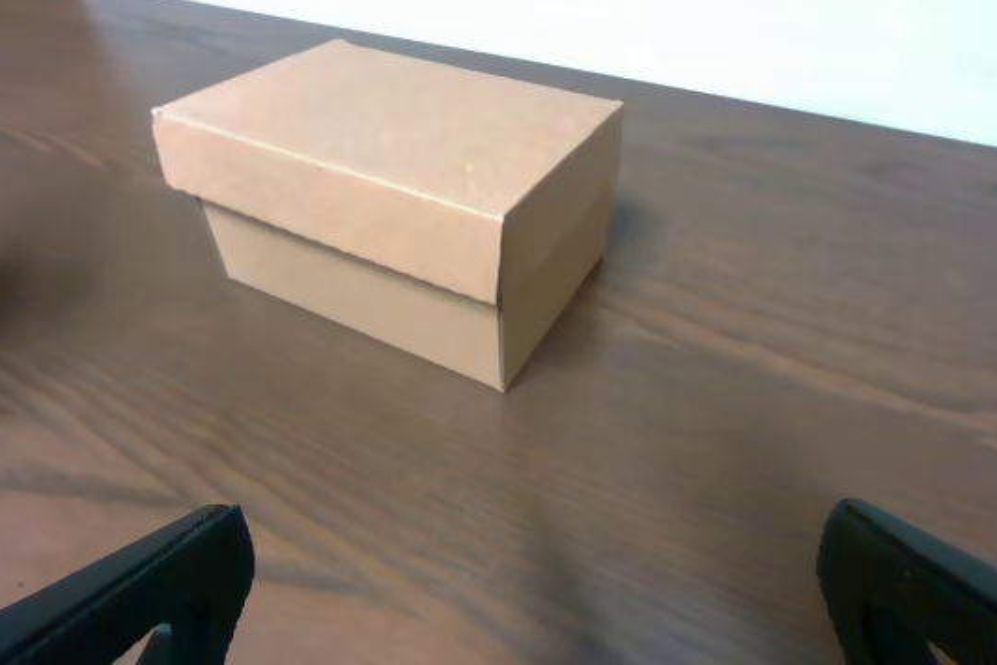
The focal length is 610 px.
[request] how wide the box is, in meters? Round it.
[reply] 0.16
